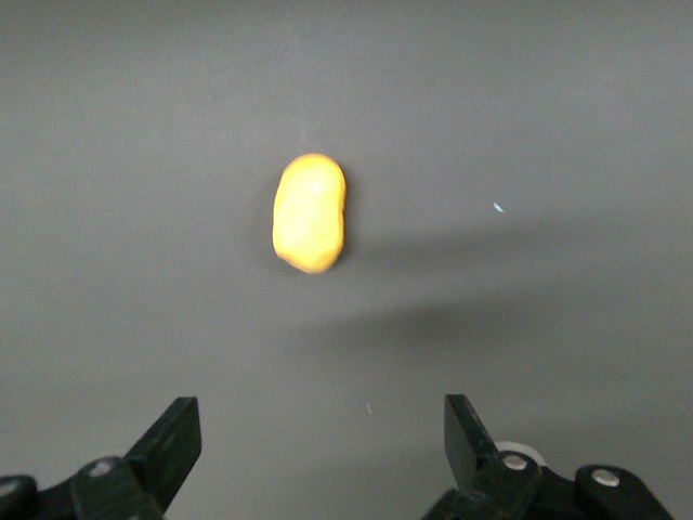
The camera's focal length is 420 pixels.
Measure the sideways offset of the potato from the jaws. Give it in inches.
Left: 0.7 inches

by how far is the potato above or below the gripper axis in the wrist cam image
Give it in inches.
Up: 4.1 inches

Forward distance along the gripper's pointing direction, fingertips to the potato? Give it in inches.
About 6.4 inches

